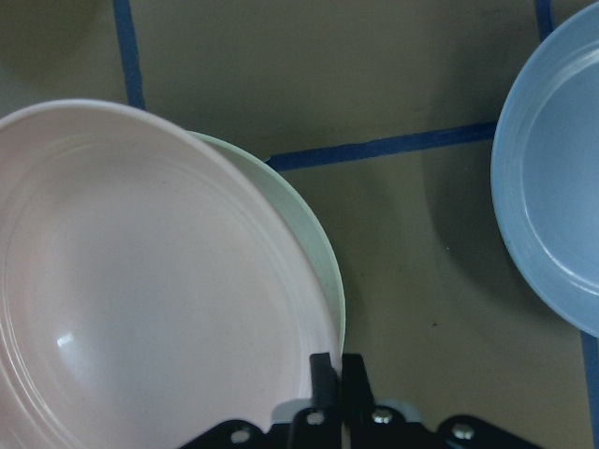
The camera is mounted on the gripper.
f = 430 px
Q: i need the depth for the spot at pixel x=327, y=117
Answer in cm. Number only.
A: 25.4
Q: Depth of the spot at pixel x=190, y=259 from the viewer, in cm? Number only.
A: 19.2
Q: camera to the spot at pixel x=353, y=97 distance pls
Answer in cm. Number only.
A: 25.4
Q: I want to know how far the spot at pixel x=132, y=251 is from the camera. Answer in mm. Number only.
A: 195
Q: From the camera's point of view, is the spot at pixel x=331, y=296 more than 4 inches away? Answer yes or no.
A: yes
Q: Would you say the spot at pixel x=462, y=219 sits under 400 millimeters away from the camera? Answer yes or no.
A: yes
